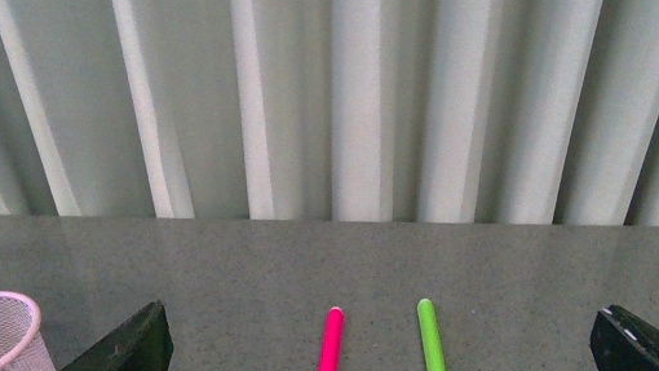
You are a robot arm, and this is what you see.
> Left or right: which way must the jaws travel to line up with the green marker?
right
> How far apart sideways are the gripper tips and the pink pen, and in what direction?
0.8 cm to the left
> Along the approach axis only, how far from the fingertips to the pink pen?
approx. 24.0 cm
> From this vantage point, how far off is the green marker?
approx. 43.1 cm
